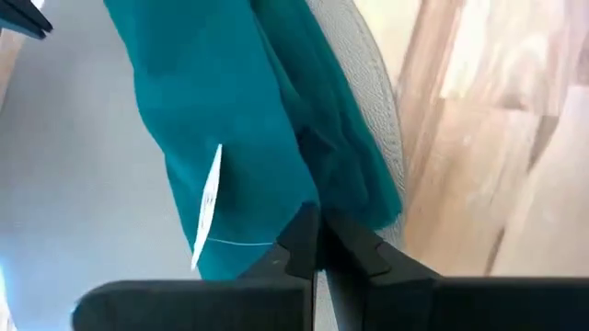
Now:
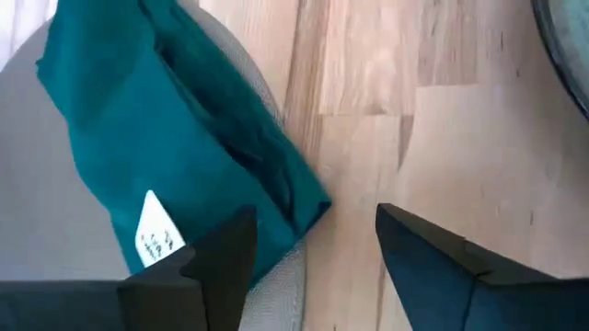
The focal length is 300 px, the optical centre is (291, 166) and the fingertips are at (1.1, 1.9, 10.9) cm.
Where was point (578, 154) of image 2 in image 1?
out of view
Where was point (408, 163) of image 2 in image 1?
[540, 168]
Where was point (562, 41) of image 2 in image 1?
out of view
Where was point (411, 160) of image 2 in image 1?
[545, 165]
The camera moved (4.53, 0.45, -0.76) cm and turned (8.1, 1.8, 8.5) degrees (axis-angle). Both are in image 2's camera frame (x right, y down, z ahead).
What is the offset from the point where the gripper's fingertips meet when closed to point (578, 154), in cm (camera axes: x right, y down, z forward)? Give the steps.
Same point in image 1: out of view, so can't triangulate
Depth ≈ 10.5 cm
Right of the camera ≈ 10.2 cm
Down from the camera ≈ -0.4 cm
From the fingertips = (right, down, depth) - fingertips = (10.2, -0.4, 10.5) - (1.1, 1.9, 10.9) = (9.1, -2.3, -0.4) cm
Between the fingers? no
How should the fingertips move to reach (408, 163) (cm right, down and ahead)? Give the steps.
Same point in image 1: (540, 168)
Lens distortion: small
With the camera's turn undone = (540, 168) rotated by (-8.1, -1.8, -8.5) degrees = (526, 174)
Parallax in x = 526 - 408 = 118 px
Pixels from centre = 526 - 291 = 235 px
Depth = (focal length · move right - pixels from centre · move ahead) / parallax = (300 · 4.53 - 235 · (-0.76)) / 118 = (1359 - (-178.6)) / 118 = 1537.6 / 118 = 13.0 cm
Right of the camera = (x - centre x) · depth / focal length = (408 - 291) · 13.0 / 300 = 5.1 cm
Down from the camera = (y - centre y) · depth / focal length = (163 - 166) · 13.0 / 300 = -0.1 cm
From the fingertips = (right, down, depth) - fingertips = (5.1, -0.1, 13.0) - (1.1, 1.9, 10.9) = (4.0, -2.0, 2.1) cm
Between the fingers? no
